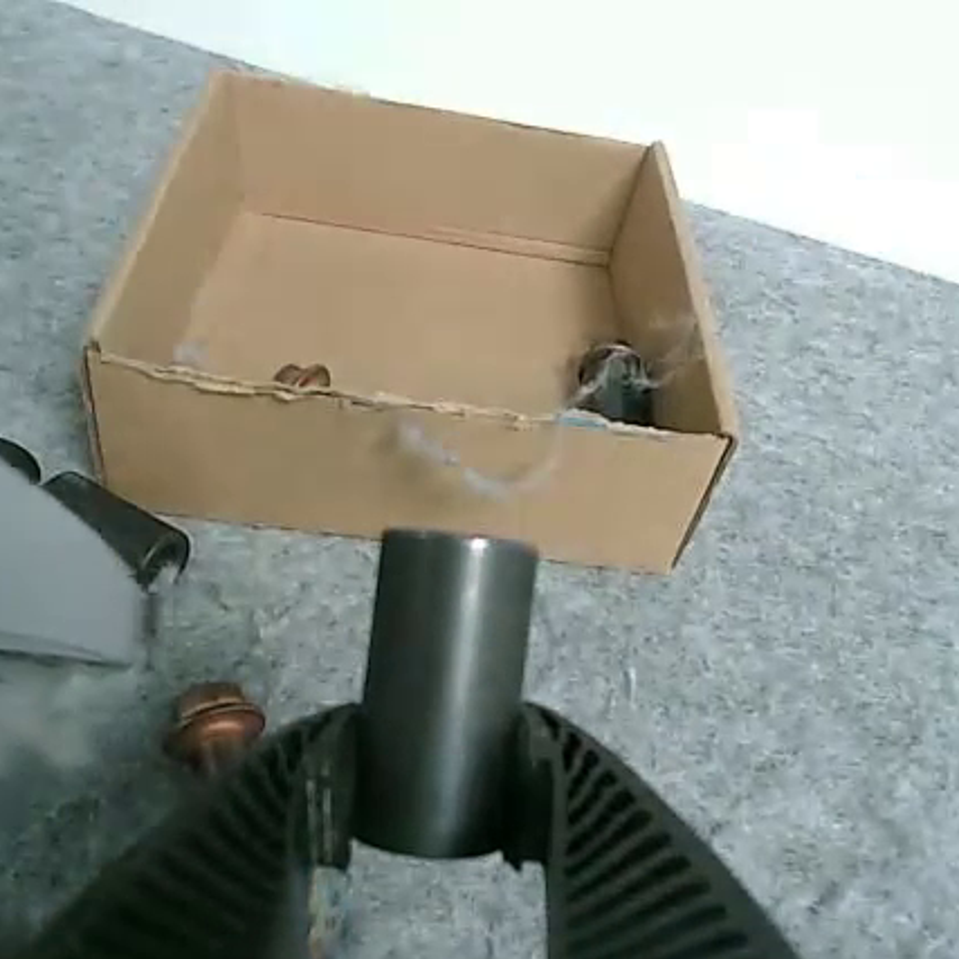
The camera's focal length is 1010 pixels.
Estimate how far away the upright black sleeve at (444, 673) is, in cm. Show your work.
Real size ≈ 3.8 cm
Opposite edges: (424, 856), (461, 534)
Size in pixels = √((461 - 424)² + (856 - 534)²) = 324 px
Depth = focal length × real size / size in pixels = 1010 × 3.8 / 324 = 11.8 cm
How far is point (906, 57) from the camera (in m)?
0.38
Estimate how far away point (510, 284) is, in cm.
35.8
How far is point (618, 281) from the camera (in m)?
0.36
